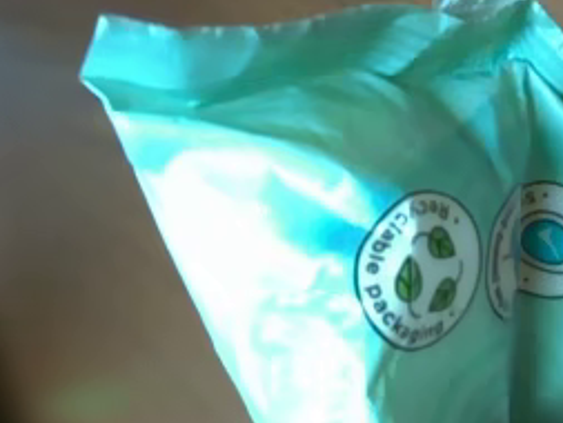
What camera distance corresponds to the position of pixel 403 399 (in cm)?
6.5

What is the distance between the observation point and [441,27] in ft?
0.258

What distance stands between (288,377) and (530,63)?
4.5 cm

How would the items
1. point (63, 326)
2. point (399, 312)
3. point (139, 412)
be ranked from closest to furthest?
point (399, 312), point (139, 412), point (63, 326)

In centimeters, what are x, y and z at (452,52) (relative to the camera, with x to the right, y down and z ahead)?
(1.9, -1.8, 7.9)

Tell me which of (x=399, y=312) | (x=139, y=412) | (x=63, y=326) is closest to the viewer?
(x=399, y=312)

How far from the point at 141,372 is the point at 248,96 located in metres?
0.240

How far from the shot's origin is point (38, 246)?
0.351m

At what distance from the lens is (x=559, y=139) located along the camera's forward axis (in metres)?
0.082

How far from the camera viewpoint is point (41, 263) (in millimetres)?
352

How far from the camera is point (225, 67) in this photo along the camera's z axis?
75mm

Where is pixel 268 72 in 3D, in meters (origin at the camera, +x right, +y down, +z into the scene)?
(-0.001, -0.014, 0.076)

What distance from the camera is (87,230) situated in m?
0.313

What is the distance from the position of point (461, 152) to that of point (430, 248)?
0.038 ft

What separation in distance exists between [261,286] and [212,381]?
7.74 inches

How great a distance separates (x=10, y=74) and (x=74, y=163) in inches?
2.48

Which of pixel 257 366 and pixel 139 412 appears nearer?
pixel 257 366

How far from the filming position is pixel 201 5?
23.3cm

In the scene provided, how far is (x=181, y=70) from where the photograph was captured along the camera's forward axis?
0.074 meters

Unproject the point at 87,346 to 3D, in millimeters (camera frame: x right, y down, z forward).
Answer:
(-82, 59, 329)

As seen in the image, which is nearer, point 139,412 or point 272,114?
point 272,114

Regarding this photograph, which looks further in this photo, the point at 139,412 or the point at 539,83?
the point at 139,412
